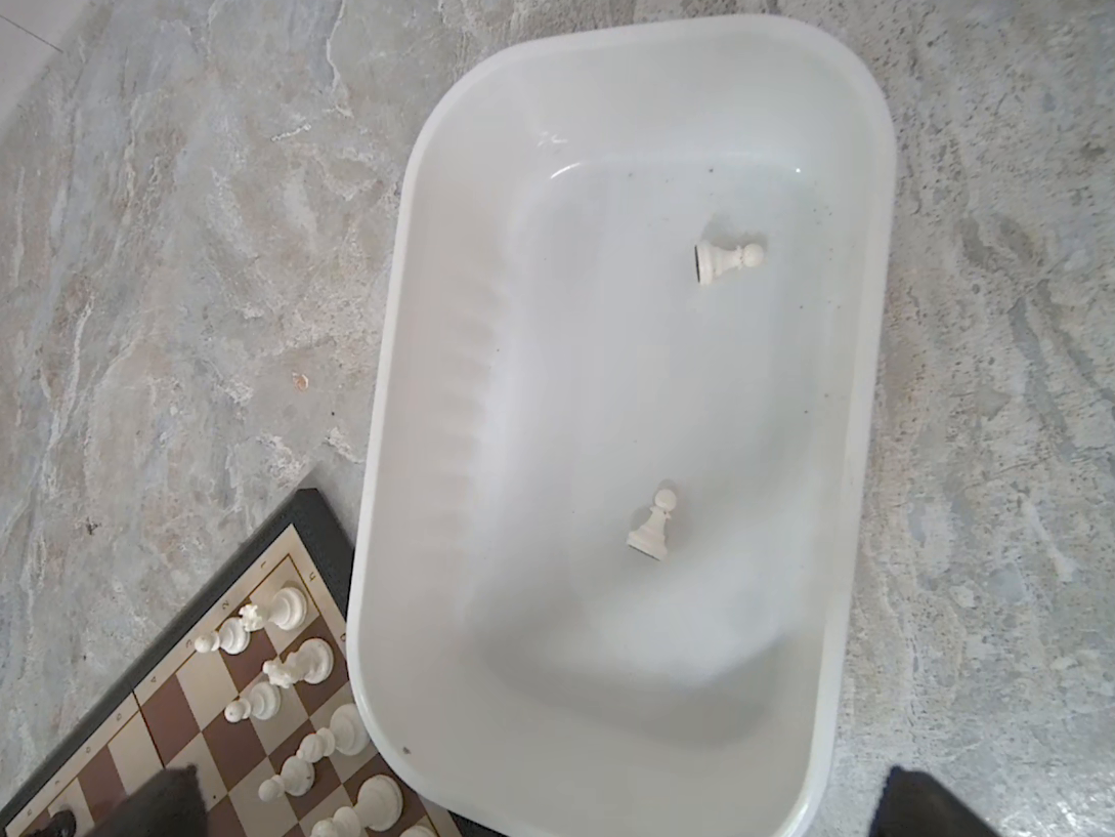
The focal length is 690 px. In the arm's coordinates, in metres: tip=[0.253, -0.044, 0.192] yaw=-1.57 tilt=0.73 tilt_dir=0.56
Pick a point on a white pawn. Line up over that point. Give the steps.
White pawn: pixel (308, 666)
Where the gripper would land: (738, 623)
Error right in the image ≈ -0.180 m
Error up in the image ≈ -0.022 m
Image right, in the arm's axes = (cos(yaw), sin(yaw)) = (cos(-1.57), sin(-1.57)) = (0.001, -1.000)
Image up, in the arm's axes = (-sin(yaw), cos(yaw)) = (1.000, 0.001)
Move = error right · image right + error up · image up = -0.180 · (0.001, -1.000) + (-0.022) · (1.000, 0.001) = (-0.022, 0.180) m
Goal = tip + move = (0.253, -0.044) + (-0.022, 0.180) = (0.231, 0.136) m
Distance to move = √((-0.022)² + 0.180²) = 0.181 m
Lined up already (within 0.02 m)? 0.181 ≥ 0.02, so no
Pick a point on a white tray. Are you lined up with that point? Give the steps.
White tray: pixel (595, 696)
Where the gripper would land: (738, 623)
Error right in the image ≈ -0.057 m
Error up in the image ≈ -0.030 m
Image right, in the arm's axes = (cos(yaw), sin(yaw)) = (cos(-1.57), sin(-1.57)) = (0.001, -1.000)
Image up, in the arm's axes = (-sin(yaw), cos(yaw)) = (1.000, 0.001)
Move = error right · image right + error up · image up = -0.057 · (0.001, -1.000) + (-0.030) · (1.000, 0.001) = (-0.030, 0.057) m
Goal = tip + move = (0.253, -0.044) + (-0.030, 0.057) = (0.223, 0.013) m
Distance to move = √((-0.030)² + 0.057²) = 0.064 m
Lined up (within 0.02 m)? 0.064 ≥ 0.02, so no
